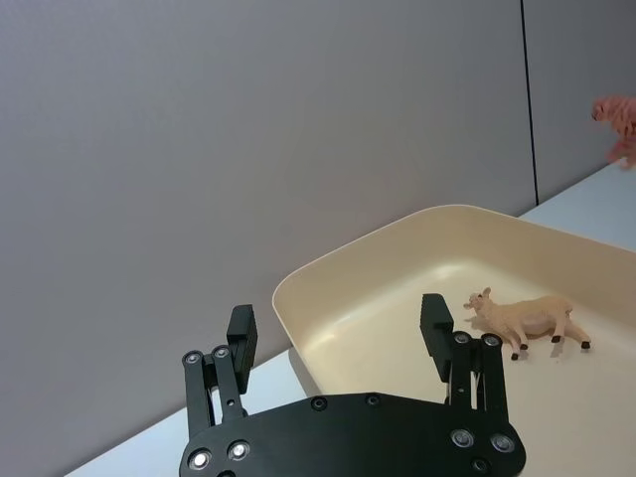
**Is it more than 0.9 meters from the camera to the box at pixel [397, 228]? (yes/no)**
No.

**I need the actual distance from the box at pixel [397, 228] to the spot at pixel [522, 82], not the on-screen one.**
0.245 meters.

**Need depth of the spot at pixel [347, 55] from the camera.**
0.372 meters.

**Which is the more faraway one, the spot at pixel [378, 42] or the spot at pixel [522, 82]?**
The spot at pixel [522, 82].

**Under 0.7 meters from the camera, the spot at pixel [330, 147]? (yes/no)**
Yes.

